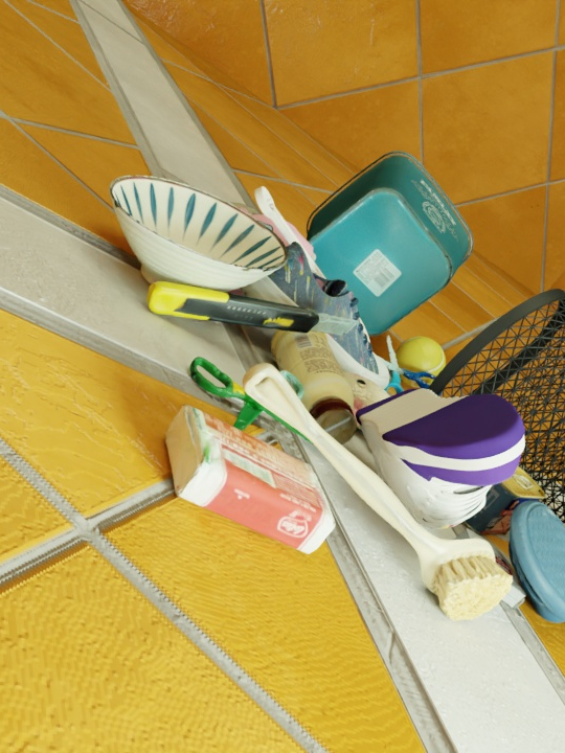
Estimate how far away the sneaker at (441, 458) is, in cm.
77.9
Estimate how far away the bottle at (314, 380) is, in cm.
88.7
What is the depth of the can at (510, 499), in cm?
96.5
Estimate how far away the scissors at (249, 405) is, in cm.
79.6
